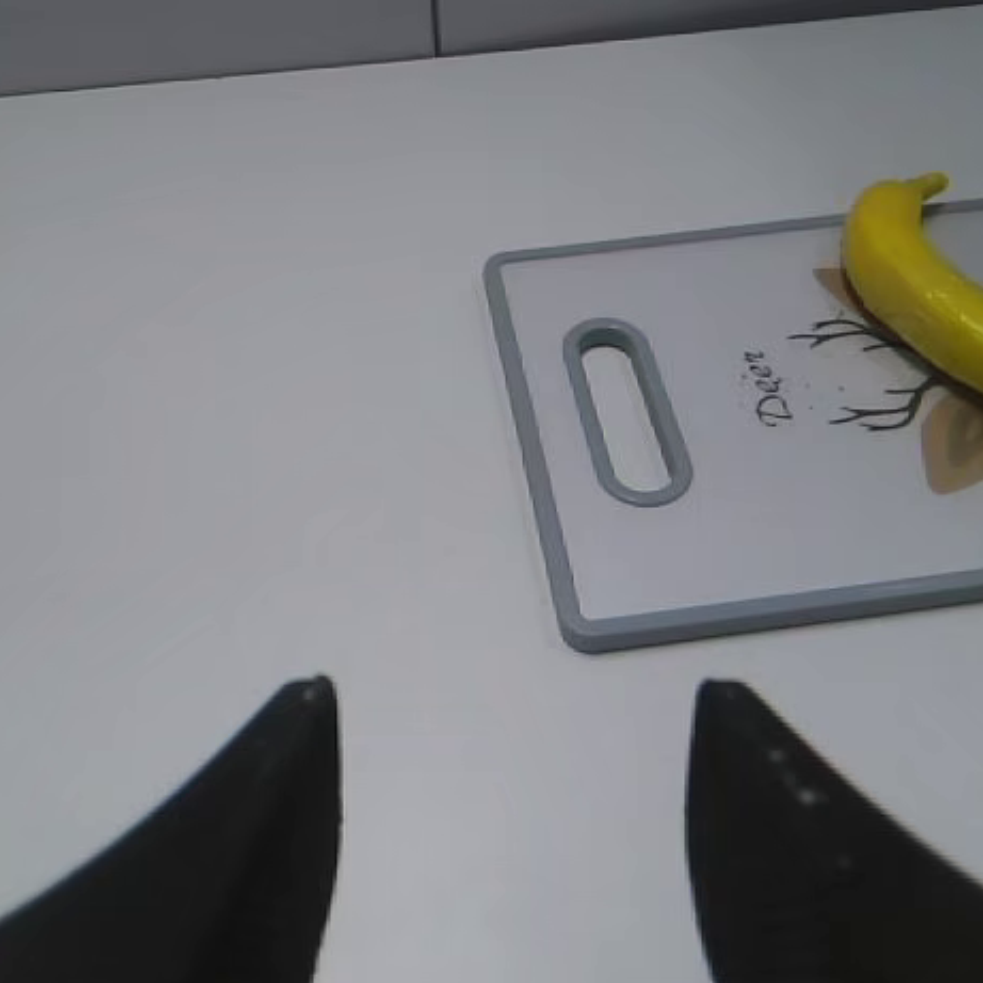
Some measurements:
The cutting board @ (836,485) lies ahead of the gripper tips, along the gripper axis, by 30 cm.
The straight-line distance between the gripper tips and the banana @ (907,286) is 39 cm.
With the gripper as reference, the cutting board @ (836,485) sits to the right.
